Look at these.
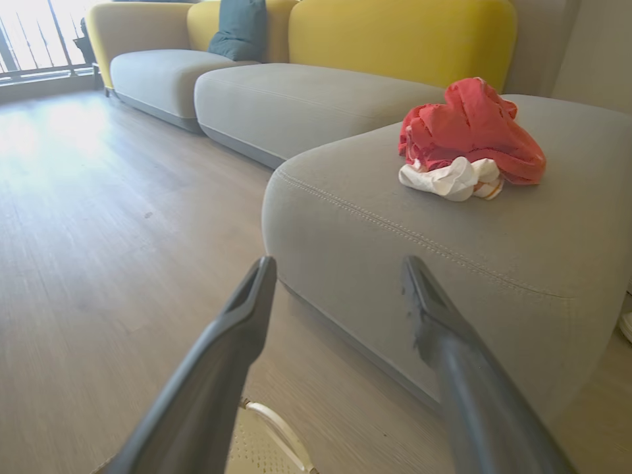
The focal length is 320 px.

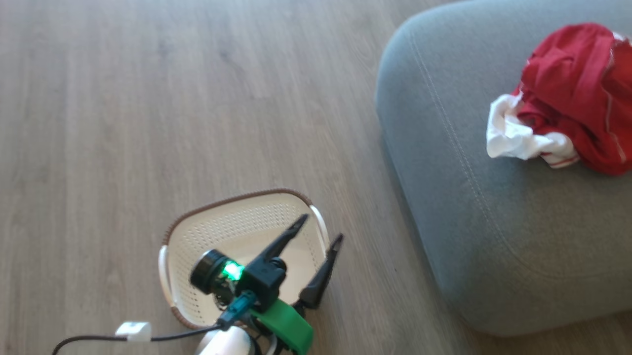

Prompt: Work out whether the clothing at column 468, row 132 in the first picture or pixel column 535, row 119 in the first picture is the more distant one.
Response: That's pixel column 535, row 119 in the first picture.

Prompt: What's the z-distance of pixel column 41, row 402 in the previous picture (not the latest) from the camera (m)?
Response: Somewhere near 0.601 meters.

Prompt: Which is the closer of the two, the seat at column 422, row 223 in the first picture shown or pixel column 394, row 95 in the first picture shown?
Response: The closer one is the seat at column 422, row 223 in the first picture shown.

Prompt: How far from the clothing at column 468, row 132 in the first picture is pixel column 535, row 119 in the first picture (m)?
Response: approx 0.462 meters

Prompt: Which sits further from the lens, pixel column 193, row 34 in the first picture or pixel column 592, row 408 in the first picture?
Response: I'd go with pixel column 193, row 34 in the first picture.

